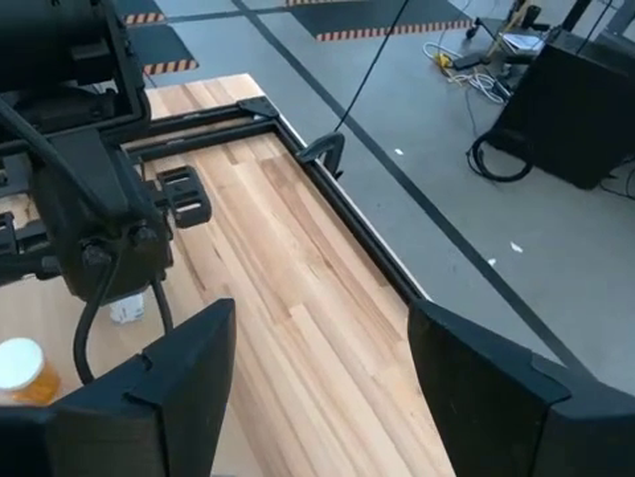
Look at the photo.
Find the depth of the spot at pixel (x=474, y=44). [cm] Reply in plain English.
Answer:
The spot at pixel (x=474, y=44) is at a depth of 304.6 cm.
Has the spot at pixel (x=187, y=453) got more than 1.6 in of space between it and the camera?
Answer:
Yes
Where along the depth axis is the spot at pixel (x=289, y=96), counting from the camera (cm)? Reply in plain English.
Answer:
The range from the camera to the spot at pixel (x=289, y=96) is 230.4 cm.
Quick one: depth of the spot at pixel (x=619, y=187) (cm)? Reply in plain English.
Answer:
The range from the camera to the spot at pixel (x=619, y=187) is 237.9 cm.
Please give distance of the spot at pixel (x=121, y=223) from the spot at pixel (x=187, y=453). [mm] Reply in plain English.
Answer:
The spot at pixel (x=187, y=453) lies at a distance from the spot at pixel (x=121, y=223) of about 162 mm.
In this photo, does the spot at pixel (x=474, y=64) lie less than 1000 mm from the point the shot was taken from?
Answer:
No
